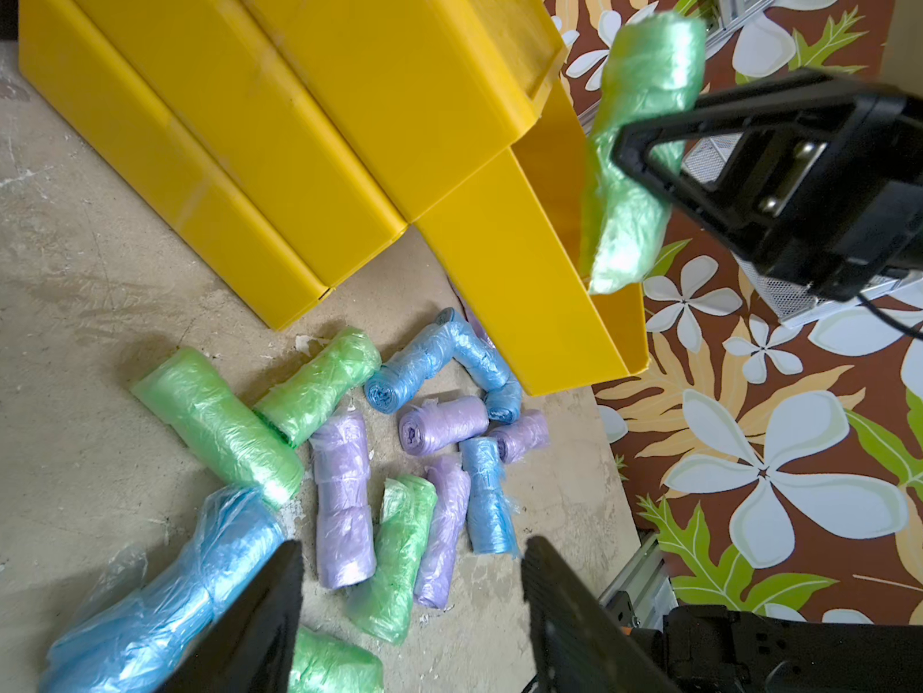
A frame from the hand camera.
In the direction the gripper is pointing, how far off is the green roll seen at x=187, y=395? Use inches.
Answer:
Estimated 5 inches.
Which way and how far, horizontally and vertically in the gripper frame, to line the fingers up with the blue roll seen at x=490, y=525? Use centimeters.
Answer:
The gripper should go 7 centimeters right and 22 centimeters down.
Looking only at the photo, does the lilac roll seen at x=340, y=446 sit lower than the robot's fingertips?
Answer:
No.
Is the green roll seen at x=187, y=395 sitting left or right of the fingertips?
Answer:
Left for the green roll seen at x=187, y=395.
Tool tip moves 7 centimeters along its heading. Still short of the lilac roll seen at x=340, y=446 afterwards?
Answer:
Yes
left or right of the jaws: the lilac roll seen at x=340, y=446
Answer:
Confirmed: left.
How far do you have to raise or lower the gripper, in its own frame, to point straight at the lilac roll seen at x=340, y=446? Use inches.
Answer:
Move the gripper 4 inches down.
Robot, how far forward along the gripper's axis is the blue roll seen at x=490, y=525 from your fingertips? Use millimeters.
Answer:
Looks like 185 millimeters.
